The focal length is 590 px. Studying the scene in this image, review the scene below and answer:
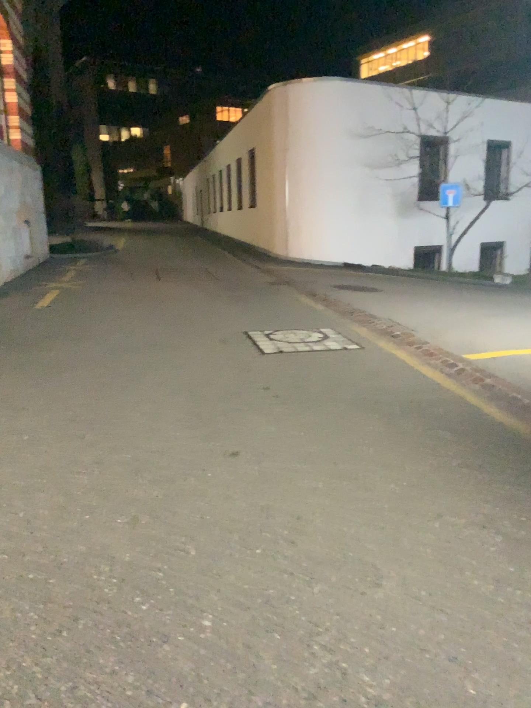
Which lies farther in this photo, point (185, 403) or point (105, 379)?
point (105, 379)

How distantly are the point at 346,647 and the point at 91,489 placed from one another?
5.23ft

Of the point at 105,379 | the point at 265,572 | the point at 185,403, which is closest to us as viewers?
the point at 265,572

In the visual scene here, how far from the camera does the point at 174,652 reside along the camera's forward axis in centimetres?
195

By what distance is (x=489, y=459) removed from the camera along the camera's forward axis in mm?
3488

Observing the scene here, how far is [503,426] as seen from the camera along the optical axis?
4.02 meters

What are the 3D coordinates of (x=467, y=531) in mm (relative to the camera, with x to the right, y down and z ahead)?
(939, 855, 2707)

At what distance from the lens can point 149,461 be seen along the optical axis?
3.37 m

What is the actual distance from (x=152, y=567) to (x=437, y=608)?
113 cm

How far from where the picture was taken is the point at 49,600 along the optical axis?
2.19 metres

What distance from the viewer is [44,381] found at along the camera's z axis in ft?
15.3

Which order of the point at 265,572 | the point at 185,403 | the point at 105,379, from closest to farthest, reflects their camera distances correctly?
the point at 265,572, the point at 185,403, the point at 105,379

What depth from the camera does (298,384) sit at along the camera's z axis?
4.75m

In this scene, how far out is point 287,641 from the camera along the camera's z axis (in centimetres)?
201

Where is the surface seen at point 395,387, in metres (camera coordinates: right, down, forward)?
(1.06, 0.33, 4.72)

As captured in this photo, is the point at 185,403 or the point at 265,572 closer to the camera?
the point at 265,572

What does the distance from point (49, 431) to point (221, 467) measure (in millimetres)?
1234

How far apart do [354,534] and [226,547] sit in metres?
0.58

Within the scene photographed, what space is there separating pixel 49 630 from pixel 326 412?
251 cm

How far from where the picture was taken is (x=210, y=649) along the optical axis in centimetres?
197

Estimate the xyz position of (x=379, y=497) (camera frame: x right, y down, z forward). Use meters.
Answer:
(0.59, 0.78, 2.99)

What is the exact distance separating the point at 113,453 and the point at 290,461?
1049mm
